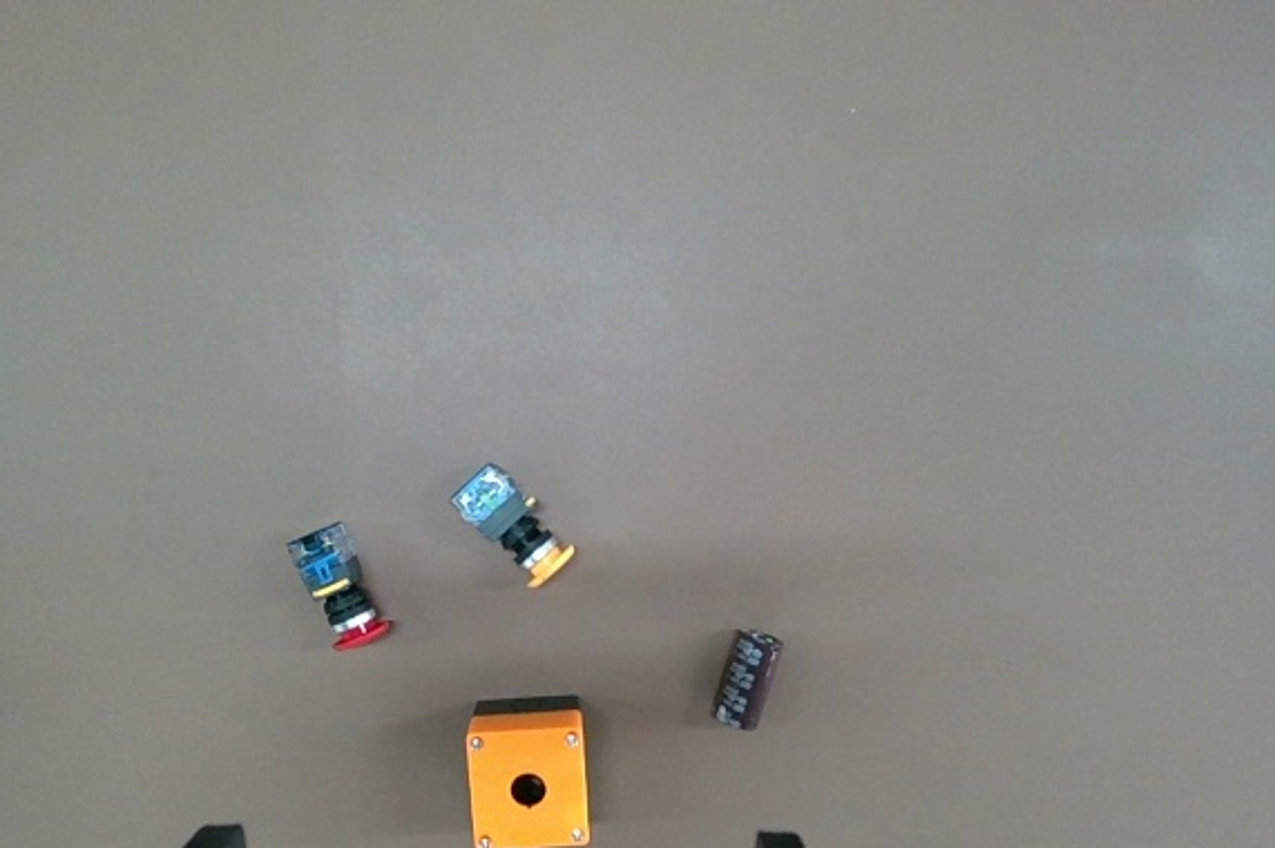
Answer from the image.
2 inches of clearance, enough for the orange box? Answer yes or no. no
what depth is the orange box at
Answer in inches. 20.9 inches
